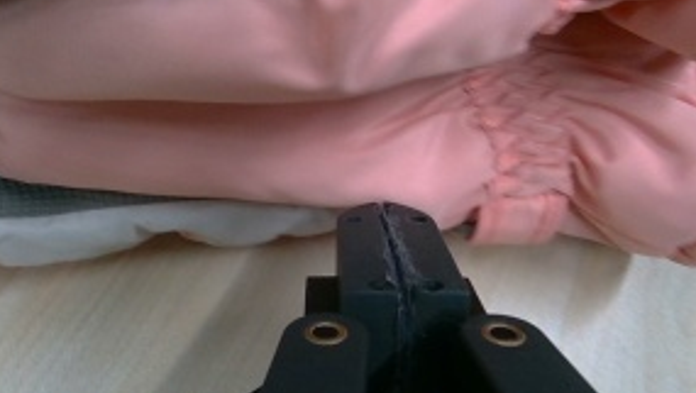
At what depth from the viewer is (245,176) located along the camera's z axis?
92 millimetres

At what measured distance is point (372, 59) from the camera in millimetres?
78

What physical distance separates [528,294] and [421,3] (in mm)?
90

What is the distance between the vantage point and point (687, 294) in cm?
14.9

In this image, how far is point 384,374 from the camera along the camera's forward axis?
0.079 metres

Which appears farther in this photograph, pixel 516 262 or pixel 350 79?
pixel 516 262

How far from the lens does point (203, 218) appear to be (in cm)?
9.9

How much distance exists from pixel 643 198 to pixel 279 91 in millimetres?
83

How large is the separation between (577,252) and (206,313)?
0.332 ft

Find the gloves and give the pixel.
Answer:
(330,106)

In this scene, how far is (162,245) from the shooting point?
129 millimetres

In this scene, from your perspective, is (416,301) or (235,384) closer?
(416,301)

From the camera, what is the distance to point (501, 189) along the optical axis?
4.10 inches

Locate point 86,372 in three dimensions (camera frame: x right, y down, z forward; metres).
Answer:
(-0.058, 0.039, 0.113)

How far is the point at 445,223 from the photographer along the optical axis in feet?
0.351

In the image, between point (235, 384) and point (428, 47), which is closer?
point (428, 47)

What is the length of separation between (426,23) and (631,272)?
4.25 inches

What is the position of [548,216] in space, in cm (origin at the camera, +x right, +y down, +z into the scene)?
(4.1, 0.4, 11.0)
